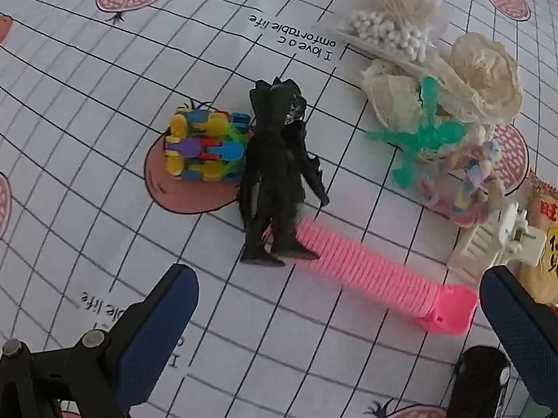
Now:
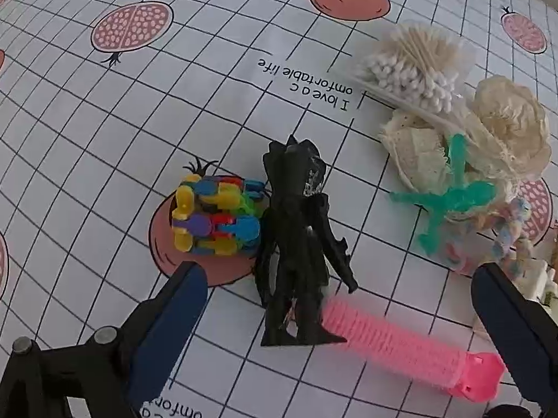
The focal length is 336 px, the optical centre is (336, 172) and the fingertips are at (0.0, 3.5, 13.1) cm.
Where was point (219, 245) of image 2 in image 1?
[207, 169]
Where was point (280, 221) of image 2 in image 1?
[263, 148]
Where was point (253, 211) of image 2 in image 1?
[238, 138]
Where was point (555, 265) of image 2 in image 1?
[528, 210]
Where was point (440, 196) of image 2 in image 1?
[413, 134]
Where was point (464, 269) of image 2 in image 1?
[436, 205]
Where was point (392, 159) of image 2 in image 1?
[370, 102]
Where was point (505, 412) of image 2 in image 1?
[482, 355]
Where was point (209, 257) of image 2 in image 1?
[197, 182]
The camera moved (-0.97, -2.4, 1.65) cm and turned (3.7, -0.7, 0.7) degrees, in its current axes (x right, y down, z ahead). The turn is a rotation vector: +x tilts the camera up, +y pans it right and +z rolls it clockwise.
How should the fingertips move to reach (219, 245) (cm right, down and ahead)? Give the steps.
In image 1: (207, 169)
Lens distortion: too large to triangulate
Estimated depth ≈ 14.4 cm
Right of the camera ≈ -5.4 cm
Down from the camera ≈ 3.3 cm
From the fingertips = (right, down, depth) − fingertips = (-5.4, 3.3, 14.4) − (0.0, 3.5, 13.1) = (-5.4, -0.2, 1.3) cm
Between the fingers? no
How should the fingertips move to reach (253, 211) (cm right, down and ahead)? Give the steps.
In image 1: (238, 138)
Lens distortion: small
With the camera's turn undone = (238, 138) rotated by (-3.7, 0.7, -0.7) degrees = (243, 161)
Parallax in y = 161 − 211 = -50 px
Pixels from centre = 161 − 172 = -11 px
Depth = (focal length × move down − pixels from centre × move ahead) / parallax = (336 × (-2.4) − (-11) × 1.65) / (-50) = (-806.4 − (-18.15)) / (-50) = -788.25 / (-50) = 15.8 cm
Right of the camera = (x − centre x) × depth / focal length = (253 − 336) × 15.8 / 336 = -3.9 cm
Down from the camera = (y − centre y) × depth / focal length = (211 − 172) × 15.8 / 336 = 1.8 cm
From the fingertips = (right, down, depth) − fingertips = (-3.9, 1.8, 15.8) − (0.0, 3.5, 13.1) = (-3.9, -1.7, 2.7) cm
Between the fingers? no
